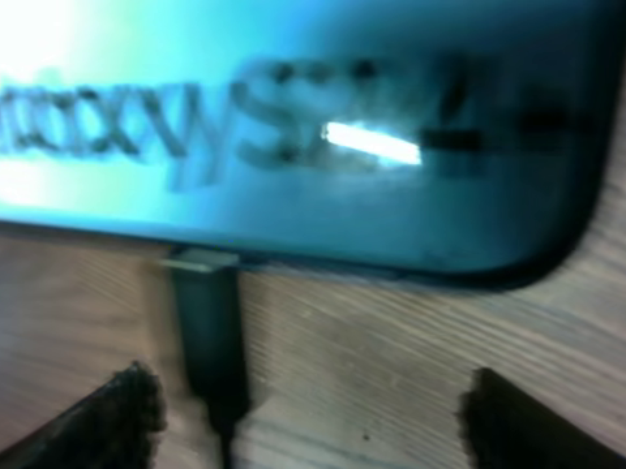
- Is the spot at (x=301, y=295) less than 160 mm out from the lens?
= No.
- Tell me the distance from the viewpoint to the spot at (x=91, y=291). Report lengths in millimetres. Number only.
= 262
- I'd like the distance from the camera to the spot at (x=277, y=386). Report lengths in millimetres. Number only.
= 222
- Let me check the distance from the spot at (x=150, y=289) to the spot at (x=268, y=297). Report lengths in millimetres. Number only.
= 74
